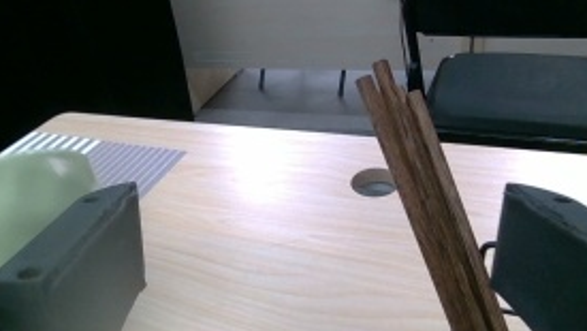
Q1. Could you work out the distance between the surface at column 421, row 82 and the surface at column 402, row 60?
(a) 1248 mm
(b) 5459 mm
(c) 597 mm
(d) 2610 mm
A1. c

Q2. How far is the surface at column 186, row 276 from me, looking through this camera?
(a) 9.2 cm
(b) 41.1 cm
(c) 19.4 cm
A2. b

